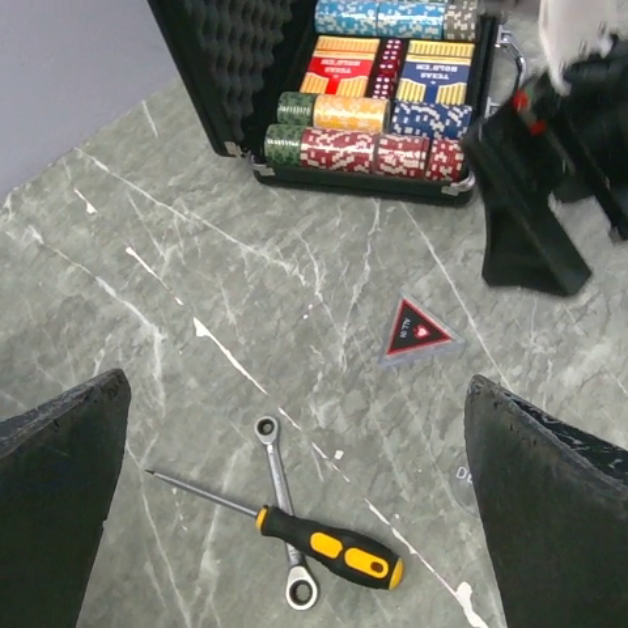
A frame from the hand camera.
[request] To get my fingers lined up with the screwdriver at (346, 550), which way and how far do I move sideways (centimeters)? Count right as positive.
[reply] 2.3
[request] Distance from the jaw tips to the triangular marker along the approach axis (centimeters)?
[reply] 19.7
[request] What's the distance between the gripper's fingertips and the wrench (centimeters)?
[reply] 29.0
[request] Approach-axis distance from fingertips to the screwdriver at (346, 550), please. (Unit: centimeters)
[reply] 3.4
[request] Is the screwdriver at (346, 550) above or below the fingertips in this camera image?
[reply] below
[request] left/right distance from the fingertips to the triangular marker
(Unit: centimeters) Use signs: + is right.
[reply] 8.5
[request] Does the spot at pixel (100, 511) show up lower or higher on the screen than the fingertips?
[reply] lower
